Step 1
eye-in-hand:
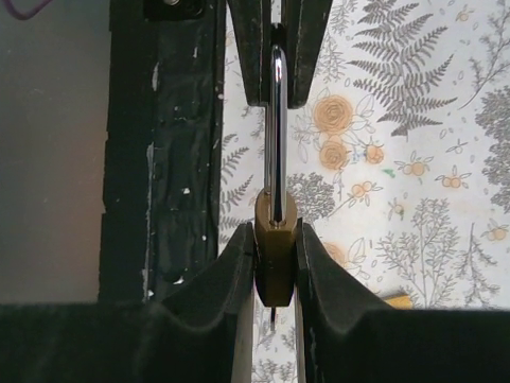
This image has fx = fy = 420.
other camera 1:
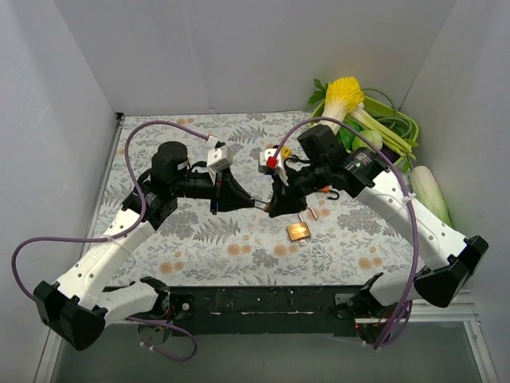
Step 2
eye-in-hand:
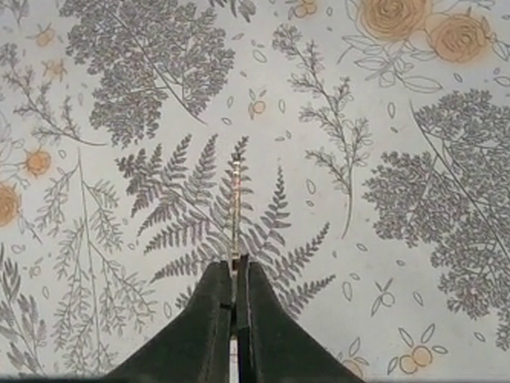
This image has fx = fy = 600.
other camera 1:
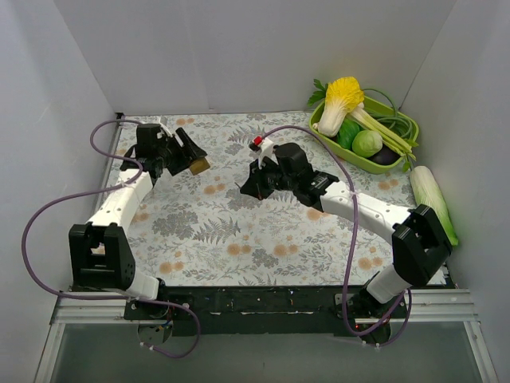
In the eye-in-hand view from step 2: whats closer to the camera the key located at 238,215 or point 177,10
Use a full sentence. Comparing the key located at 238,215 and point 177,10, the smaller distance from the camera belongs to the key located at 238,215.
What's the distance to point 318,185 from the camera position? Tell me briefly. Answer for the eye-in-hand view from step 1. The distance between the lens and point 318,185 is 41.0 cm.
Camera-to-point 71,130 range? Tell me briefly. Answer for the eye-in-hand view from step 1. Point 71,130 has a depth from the camera of 47.6 cm.
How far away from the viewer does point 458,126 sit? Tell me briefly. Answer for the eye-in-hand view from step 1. The camera is separated from point 458,126 by 38.3 cm.
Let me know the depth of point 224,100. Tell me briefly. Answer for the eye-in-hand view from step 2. Point 224,100 appears at a camera distance of 36.2 cm.
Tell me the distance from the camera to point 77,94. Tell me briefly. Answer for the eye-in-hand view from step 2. The depth of point 77,94 is 40.5 cm.
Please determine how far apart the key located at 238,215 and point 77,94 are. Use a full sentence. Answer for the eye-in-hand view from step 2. The Euclidean distance from the key located at 238,215 to point 77,94 measures 15.2 cm.
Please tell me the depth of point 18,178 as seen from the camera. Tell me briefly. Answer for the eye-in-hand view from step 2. The photo places point 18,178 at a depth of 40.8 cm.
